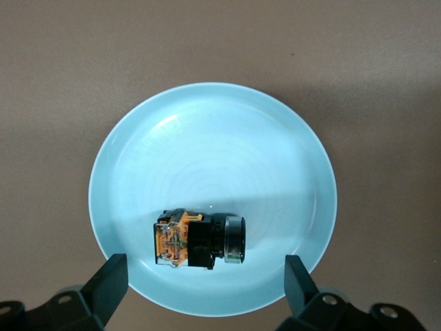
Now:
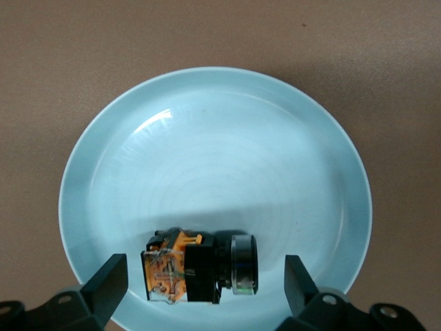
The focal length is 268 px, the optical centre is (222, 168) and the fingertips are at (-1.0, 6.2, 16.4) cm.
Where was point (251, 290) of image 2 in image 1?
[238, 259]
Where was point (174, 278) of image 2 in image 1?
[178, 246]
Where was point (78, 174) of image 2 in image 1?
[106, 160]
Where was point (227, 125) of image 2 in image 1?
[228, 128]
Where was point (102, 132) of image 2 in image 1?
[128, 128]
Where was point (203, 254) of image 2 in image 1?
[202, 229]
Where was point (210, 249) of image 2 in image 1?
[208, 225]
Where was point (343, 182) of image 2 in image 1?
[317, 181]
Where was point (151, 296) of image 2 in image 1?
[158, 260]
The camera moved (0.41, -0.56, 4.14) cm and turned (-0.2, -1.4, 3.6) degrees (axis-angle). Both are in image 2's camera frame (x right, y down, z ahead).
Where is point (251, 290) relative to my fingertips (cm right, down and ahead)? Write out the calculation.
Same point in image 1: (238, 259)
Lens distortion: small
With the camera's turn undone = (238, 259) rotated by (0.2, 1.4, -3.6) degrees = (250, 257)
Disparity in y = 257 - 290 = -33 px
Pixels from centre = 257 - 168 = 89 px
Depth = (focal length × move down - pixels from centre × move ahead) / disparity = (268 × (-0.56) - 89 × 4.14) / (-33) = (-150.08 - 368.46) / (-33) = -518.54 / (-33) = 15.7 cm
Right of the camera = (x - centre x) × depth / focal length = (251 - 222) × 15.7 / 268 = 1.7 cm
Down from the camera = (y - centre y) × depth / focal length = (290 - 168) × 15.7 / 268 = 7.1 cm
Offset = (right, down, depth) - fingertips = (1.7, 7.1, 15.7) - (-1.0, 6.2, 16.4) = (2.7, 0.9, -0.7) cm
Between the fingers? maybe
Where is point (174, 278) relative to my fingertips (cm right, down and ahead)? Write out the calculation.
Same point in image 1: (178, 246)
Lens distortion: small
With the camera's turn undone = (178, 246) rotated by (0.2, 1.4, -3.6) degrees = (190, 247)
Disparity in y = 247 - 278 = -31 px
Pixels from centre = 247 - 168 = 79 px
Depth = (focal length × move down - pixels from centre × move ahead) / disparity = (268 × (-0.56) - 79 × 4.14) / (-31) = (-150.08 - 327.06) / (-31) = -477.14 / (-31) = 15.4 cm
Right of the camera = (x - centre x) × depth / focal length = (174 - 222) × 15.4 / 268 = -2.8 cm
Down from the camera = (y - centre y) × depth / focal length = (278 - 168) × 15.4 / 268 = 6.3 cm
Offset = (right, down, depth) - fingertips = (-2.8, 6.3, 15.4) - (-1.0, 6.2, 16.4) = (-1.8, 0.1, -1.0) cm
Between the fingers? yes
